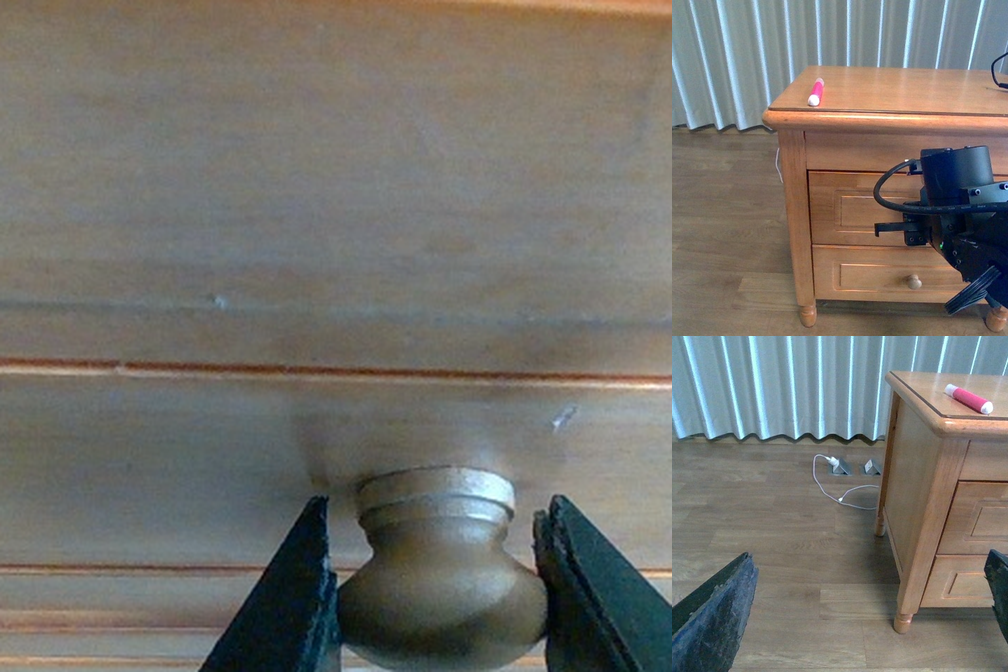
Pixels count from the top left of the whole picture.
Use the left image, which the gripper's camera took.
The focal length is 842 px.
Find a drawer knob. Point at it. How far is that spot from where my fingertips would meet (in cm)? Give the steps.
Where the fingertips would meet: at (412, 523), depth ~ 10.0 cm
Drawer knob: at (443, 578), depth ~ 8.4 cm
Ahead = object depth - fingertip depth = 8.4 - 10.0 = -1.6 cm
Right of the fingertips ~ 0.2 cm
Down from the fingertips ~ 0.2 cm
Straight-line distance = sqrt(ahead**2 + right**2 + down**2) = sqrt((-1.6)**2 + 0.2**2 + 0.2**2) = 1.6 cm
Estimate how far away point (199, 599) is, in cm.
13.7
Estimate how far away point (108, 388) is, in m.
0.068
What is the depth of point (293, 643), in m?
0.073
